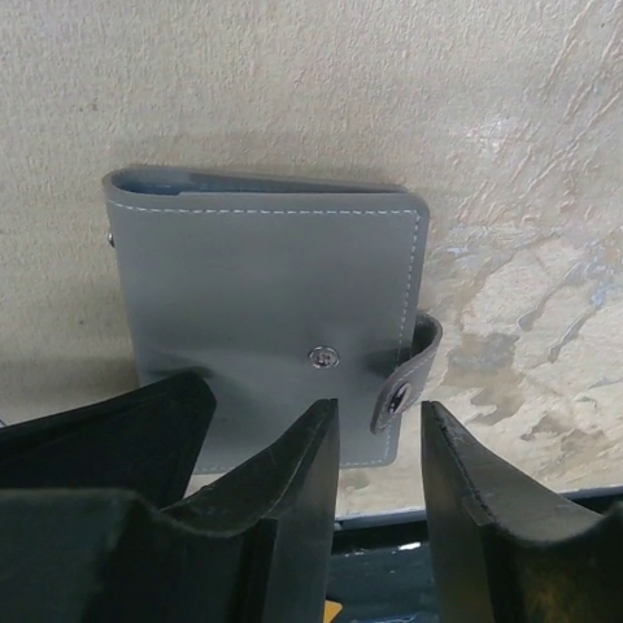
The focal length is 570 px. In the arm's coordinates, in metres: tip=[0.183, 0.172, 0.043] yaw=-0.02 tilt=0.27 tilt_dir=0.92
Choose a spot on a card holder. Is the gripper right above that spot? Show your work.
Card holder: pixel (273, 265)
Spot straight below the gripper: (368, 361)
Gap right in the image ≈ -0.024 m
Gap up in the image ≈ 0.036 m
Image right, in the arm's axes = (cos(yaw), sin(yaw)) = (cos(-0.02), sin(-0.02)) = (1.000, -0.020)
Image up, in the arm's axes = (-sin(yaw), cos(yaw)) = (0.020, 1.000)
Move = gap right × image right + gap up × image up = -0.024 × (1.000, -0.020) + 0.036 × (0.020, 1.000) = (-0.023, 0.036) m
New position = tip + move = (0.183, 0.172) + (-0.023, 0.036) = (0.160, 0.208) m
Distance to move = √((-0.023)² + 0.036²) = 0.043 m
Lined up (within 0.02 m)? 0.043 ≥ 0.02, so no
